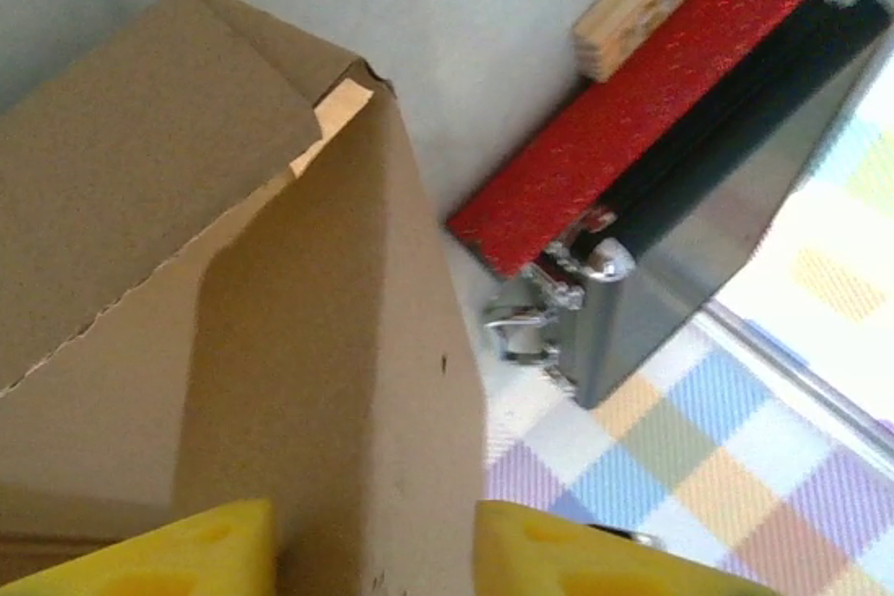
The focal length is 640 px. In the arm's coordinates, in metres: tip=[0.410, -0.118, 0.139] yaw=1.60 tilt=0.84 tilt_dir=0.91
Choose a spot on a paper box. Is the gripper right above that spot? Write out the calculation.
Paper box: pixel (223, 158)
Where the gripper would land: (355, 508)
Error right in the image ≈ 0.016 m, after correcting for the viewing angle (in raw pixels, the point is left of the landing spot)
Error up in the image ≈ 0.026 m
Image right, in the arm's axes = (cos(yaw), sin(yaw)) = (cos(1.60), sin(1.60)) = (-0.029, 1.000)
Image up, in the arm's axes = (-sin(yaw), cos(yaw)) = (-1.000, -0.029)
Move = error right × image right + error up × image up = 0.016 × (-0.029, 1.000) + 0.026 × (-1.000, -0.029) = (-0.026, 0.015) m
New position = tip + move = (0.410, -0.118) + (-0.026, 0.015) = (0.384, -0.103) m
Length of the move = √((-0.026)² + 0.015²) = 0.030 m
Lined up (within 0.02 m)? 0.030 ≥ 0.02, so no
